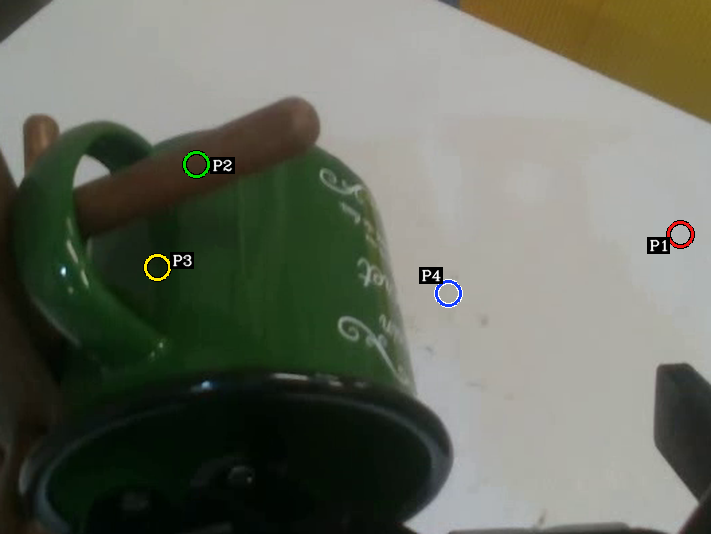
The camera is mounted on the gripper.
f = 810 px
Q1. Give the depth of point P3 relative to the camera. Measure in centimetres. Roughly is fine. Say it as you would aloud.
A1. sixteen centimetres

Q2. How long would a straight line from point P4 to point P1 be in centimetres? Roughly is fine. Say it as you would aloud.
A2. fifteen centimetres

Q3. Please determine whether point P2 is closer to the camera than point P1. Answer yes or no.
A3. yes

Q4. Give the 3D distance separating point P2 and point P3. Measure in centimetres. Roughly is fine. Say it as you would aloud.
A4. four centimetres

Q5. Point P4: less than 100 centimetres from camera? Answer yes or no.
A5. yes

